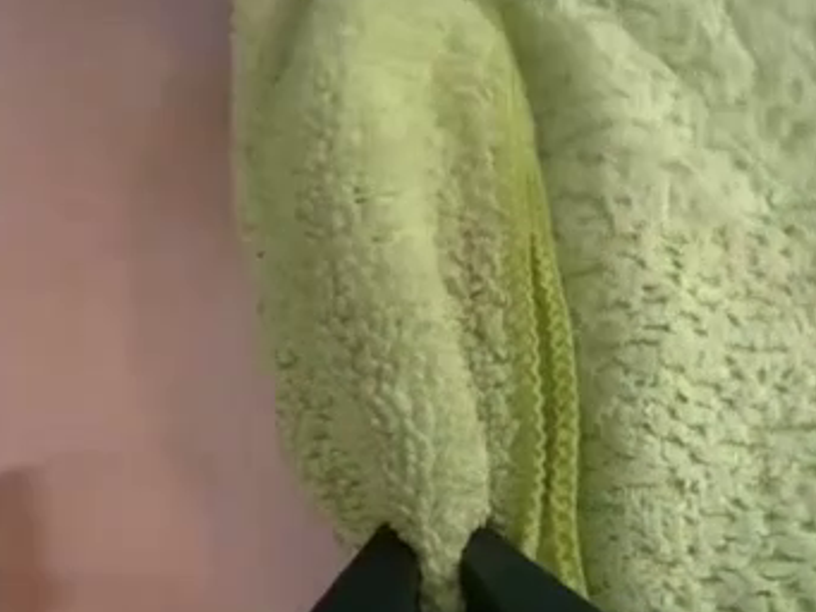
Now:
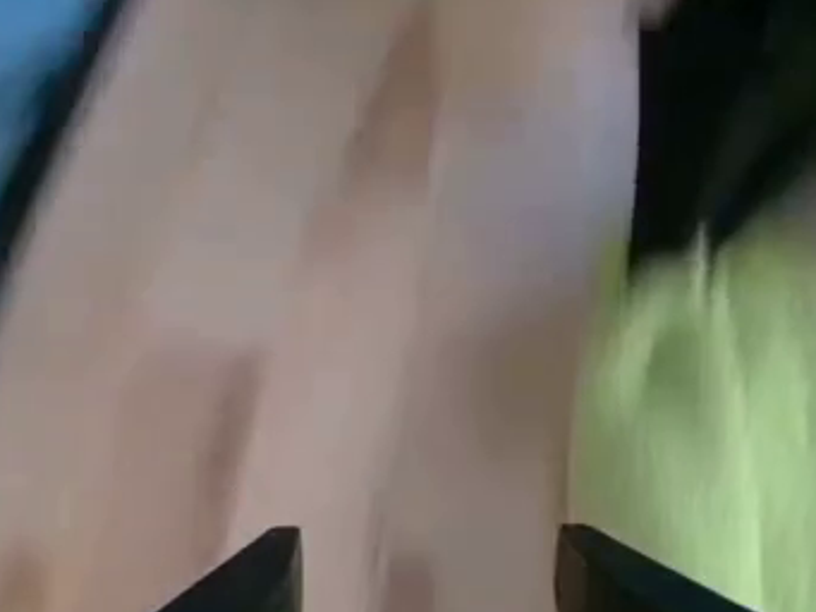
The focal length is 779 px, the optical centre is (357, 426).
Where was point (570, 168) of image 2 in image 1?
out of view
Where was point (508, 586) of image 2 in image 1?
[143, 457]
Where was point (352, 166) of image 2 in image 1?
out of view
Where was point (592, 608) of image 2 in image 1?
on the gripper
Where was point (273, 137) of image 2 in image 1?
out of view
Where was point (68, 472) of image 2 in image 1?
out of view
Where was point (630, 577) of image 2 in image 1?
on the gripper
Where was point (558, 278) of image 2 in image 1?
out of view
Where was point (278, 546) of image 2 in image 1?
on the gripper
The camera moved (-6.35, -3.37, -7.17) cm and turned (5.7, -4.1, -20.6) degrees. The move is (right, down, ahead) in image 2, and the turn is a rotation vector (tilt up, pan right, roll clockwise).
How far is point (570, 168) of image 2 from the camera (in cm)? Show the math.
In image 1: out of view, so can't triangulate
Estimated depth ≈ 25.0 cm
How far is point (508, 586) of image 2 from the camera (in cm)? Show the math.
In image 1: (143, 457)
Lens distortion: small
Without the rotation = (143, 457) rotated by (-5.7, 4.1, 20.6) degrees = (189, 466)
Disparity in x = 189 − 508 = -319 px
Pixels from centre = 189 − 357 = -168 px
Depth = (focal length × move right − pixels from centre × move ahead) ÷ disparity = (779 × (-6.35) − (-168) × (-7.17)) ÷ (-319) = (-4946.65 − 1204.56) ÷ (-319) = -6151.21 ÷ (-319) = 19.3 cm
